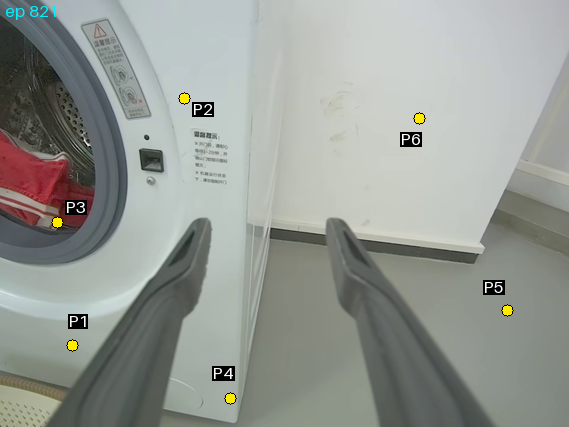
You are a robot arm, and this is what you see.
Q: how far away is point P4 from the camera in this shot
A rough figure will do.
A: Its depth is about 45 cm.
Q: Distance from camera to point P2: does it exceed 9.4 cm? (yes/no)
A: Yes
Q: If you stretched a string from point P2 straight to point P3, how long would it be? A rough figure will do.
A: Roughly 32 cm in a straight line.
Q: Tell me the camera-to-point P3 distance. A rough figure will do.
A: About 40 cm from the camera.
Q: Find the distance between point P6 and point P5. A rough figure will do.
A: Looks like 58 cm.
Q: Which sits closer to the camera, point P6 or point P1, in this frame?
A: point P1
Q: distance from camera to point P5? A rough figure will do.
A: Close to 83 cm.
